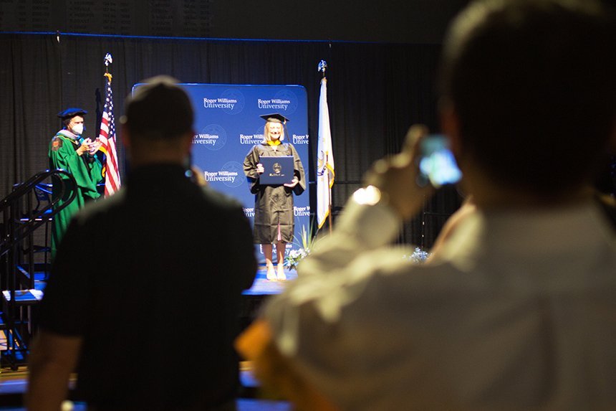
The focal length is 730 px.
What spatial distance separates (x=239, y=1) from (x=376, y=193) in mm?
9724

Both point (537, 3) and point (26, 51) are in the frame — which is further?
point (26, 51)

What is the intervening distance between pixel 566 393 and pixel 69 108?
9310 millimetres

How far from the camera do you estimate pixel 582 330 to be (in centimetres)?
53

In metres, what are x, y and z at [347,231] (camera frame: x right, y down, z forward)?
(0.04, 0.02, 0.66)

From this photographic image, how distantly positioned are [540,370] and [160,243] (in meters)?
0.91

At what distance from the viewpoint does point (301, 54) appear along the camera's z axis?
10234 millimetres

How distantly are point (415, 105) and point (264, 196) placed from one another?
381 centimetres

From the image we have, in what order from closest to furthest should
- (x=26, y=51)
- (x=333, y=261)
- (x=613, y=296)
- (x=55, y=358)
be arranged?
(x=613, y=296) < (x=333, y=261) < (x=55, y=358) < (x=26, y=51)

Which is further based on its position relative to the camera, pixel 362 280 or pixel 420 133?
pixel 420 133

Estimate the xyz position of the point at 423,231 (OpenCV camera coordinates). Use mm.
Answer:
(1646, 367, 10375)

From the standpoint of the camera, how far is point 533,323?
530 mm

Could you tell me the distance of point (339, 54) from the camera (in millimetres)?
10328

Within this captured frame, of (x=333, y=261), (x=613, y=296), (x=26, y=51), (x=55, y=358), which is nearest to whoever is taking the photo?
(x=613, y=296)

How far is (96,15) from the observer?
9.34 m

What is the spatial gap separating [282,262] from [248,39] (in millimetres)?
3670

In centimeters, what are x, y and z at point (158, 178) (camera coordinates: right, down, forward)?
(-28, -5, 136)

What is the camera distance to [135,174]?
1360 mm

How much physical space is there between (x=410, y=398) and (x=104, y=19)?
958 centimetres

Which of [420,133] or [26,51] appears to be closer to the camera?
[420,133]

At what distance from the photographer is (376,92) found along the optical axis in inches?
416

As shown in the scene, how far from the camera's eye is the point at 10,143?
9.20 meters

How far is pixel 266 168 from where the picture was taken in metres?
7.71
